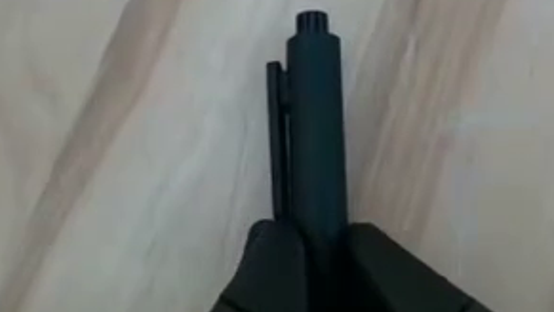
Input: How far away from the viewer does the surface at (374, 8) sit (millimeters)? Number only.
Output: 101
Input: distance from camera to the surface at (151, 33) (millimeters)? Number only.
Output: 102
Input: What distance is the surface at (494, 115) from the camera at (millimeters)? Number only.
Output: 98
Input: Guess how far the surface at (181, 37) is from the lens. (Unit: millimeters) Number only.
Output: 101
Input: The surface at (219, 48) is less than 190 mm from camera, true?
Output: yes
